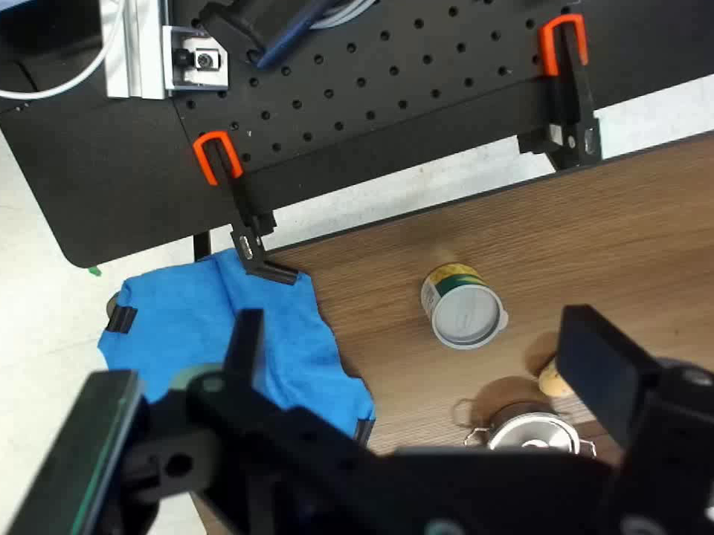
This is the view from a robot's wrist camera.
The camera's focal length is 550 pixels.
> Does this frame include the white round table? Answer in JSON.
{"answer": false}
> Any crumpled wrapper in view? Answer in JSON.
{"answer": false}
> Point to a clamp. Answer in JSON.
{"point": [245, 224]}
